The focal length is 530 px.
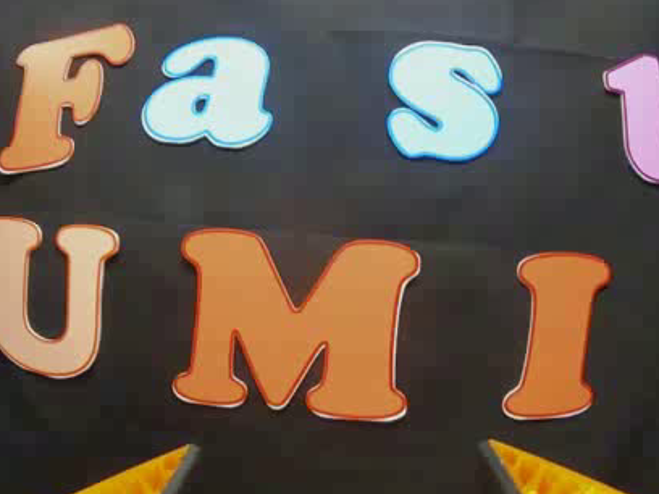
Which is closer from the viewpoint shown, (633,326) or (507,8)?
(633,326)

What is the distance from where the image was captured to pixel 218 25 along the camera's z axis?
0.89 m

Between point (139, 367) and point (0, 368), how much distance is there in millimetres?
303

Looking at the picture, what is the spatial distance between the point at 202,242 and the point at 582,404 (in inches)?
26.15

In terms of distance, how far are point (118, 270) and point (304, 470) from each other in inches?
18.33

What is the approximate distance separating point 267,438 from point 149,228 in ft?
1.38

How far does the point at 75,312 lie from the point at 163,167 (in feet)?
1.04

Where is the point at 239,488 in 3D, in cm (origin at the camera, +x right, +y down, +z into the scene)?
(-14.3, 43.5, 74.4)

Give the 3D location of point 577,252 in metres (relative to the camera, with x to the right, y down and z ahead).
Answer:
(0.385, 0.012, 0.762)

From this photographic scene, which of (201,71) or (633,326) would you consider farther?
(201,71)

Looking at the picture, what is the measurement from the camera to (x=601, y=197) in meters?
0.77

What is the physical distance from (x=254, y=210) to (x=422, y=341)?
34.0 cm

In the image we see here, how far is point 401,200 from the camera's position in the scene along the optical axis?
2.599 feet

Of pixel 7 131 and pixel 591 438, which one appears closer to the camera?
pixel 591 438

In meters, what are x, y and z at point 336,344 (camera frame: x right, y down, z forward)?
(0.010, 0.165, 0.764)

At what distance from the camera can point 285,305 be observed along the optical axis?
0.78 metres

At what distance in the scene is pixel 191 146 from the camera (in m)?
0.84

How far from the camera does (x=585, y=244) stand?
763 millimetres

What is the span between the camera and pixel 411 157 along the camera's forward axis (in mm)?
801

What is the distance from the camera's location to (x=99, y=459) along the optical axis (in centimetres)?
77.1

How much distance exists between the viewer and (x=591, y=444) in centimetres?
72.6
